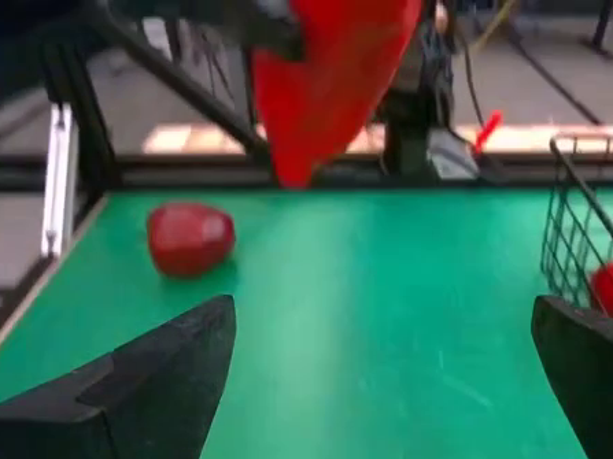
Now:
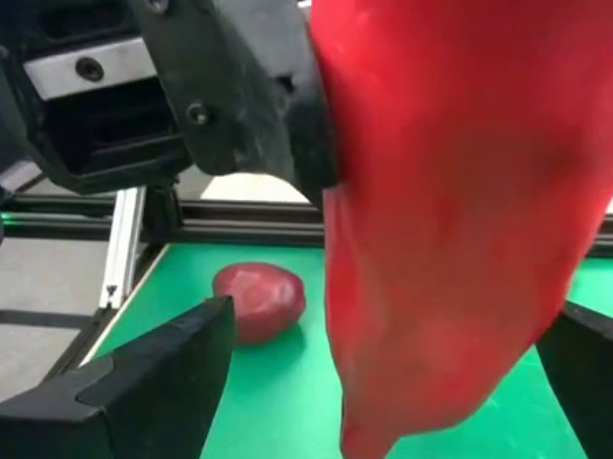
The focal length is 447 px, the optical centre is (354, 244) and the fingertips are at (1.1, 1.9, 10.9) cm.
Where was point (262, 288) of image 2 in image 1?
[195, 224]
